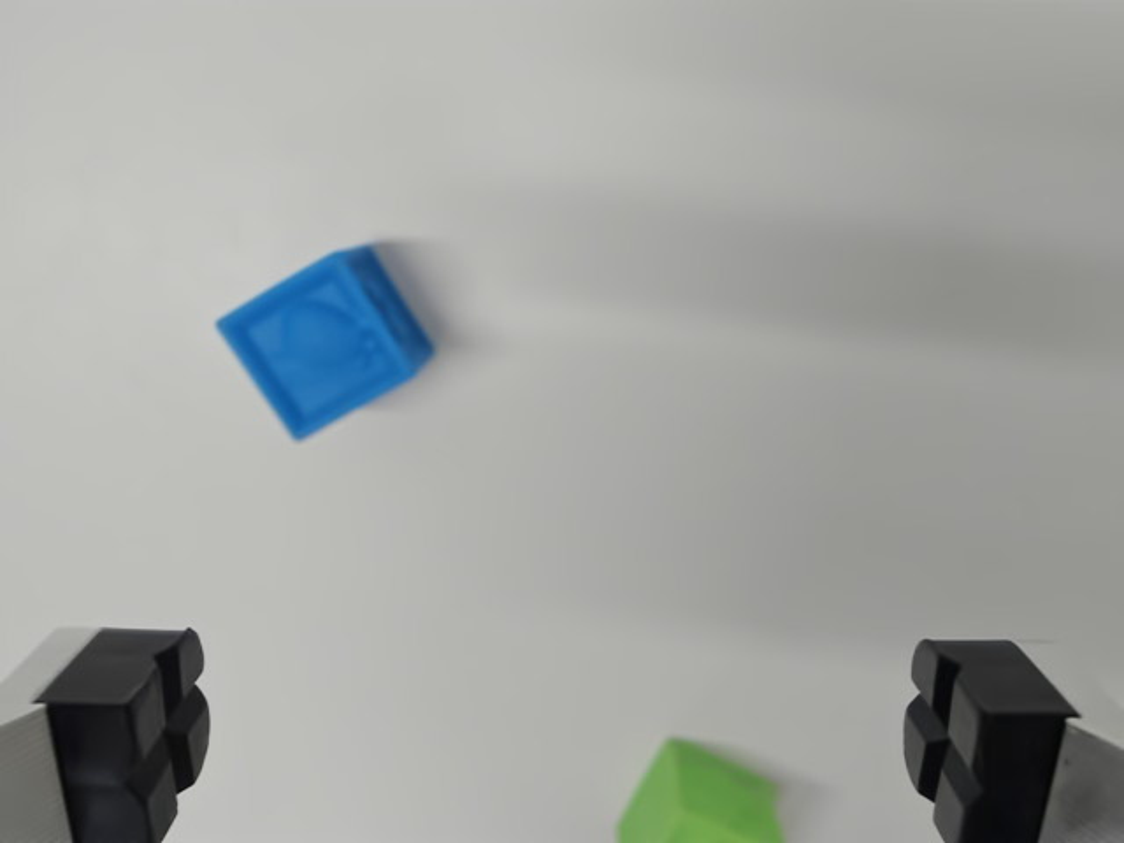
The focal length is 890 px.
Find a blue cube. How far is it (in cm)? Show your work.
Location: (329, 339)
Edge pixels: (257, 383), (401, 297)
Size in the image = sqrt((401 - 257)^2 + (383 - 297)^2) = 168 px
Actual size: about 6.9 cm
Distance from the camera = focal length * actual size / size in the image = 890 * 6.9 / 168 = 36.6 cm
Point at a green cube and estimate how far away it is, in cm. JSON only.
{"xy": [701, 799], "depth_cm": 39.0}
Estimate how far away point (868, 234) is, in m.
0.377
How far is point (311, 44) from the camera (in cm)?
36.2
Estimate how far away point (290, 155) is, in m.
0.372
